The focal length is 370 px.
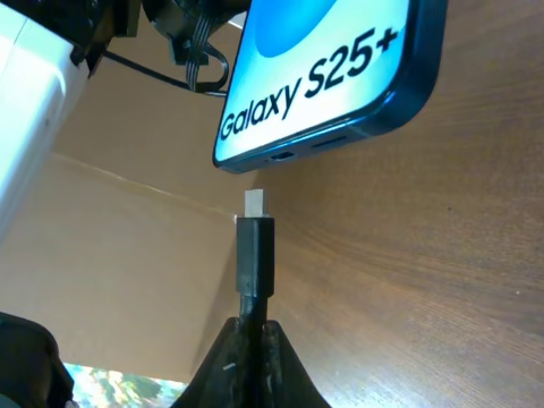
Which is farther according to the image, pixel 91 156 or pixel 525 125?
pixel 91 156

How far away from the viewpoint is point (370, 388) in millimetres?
371

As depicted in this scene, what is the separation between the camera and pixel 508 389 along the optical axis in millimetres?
264

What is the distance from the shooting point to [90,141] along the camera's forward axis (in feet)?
2.478

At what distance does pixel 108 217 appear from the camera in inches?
30.64

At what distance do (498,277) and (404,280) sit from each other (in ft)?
0.317

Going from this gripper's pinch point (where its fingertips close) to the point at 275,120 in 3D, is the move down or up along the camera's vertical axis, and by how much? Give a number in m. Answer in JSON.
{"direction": "up", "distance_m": 0.054}

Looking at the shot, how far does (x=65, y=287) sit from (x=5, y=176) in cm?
66.7

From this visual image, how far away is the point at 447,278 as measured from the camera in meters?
0.335

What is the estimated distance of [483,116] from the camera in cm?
35.8

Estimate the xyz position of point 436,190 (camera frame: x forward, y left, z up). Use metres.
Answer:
(0.378, -0.167, 0.013)

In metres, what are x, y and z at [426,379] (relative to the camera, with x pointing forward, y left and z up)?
(0.321, -0.133, -0.151)

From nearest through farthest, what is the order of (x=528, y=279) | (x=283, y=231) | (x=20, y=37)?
(x=20, y=37), (x=528, y=279), (x=283, y=231)

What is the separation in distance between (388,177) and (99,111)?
0.610 meters

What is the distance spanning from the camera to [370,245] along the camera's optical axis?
0.442 m

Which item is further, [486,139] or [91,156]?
[91,156]

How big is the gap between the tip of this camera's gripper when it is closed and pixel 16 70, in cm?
19.1

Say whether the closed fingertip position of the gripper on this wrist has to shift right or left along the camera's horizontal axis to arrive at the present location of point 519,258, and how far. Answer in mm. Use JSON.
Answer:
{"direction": "right", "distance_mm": 192}

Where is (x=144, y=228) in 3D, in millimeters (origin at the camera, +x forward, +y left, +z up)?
(805, 283, -54)

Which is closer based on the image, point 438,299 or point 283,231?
point 438,299

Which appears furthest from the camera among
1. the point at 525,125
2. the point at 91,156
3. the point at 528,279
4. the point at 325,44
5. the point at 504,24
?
the point at 91,156

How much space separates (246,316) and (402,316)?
31.6cm

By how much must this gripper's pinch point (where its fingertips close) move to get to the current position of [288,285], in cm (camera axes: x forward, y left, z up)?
(48.5, -2.9, -9.3)

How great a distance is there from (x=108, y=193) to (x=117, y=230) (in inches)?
3.28

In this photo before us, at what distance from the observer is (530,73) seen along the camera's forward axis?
12.93 inches

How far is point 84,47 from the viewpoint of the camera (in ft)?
0.648

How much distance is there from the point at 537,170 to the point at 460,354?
159 millimetres
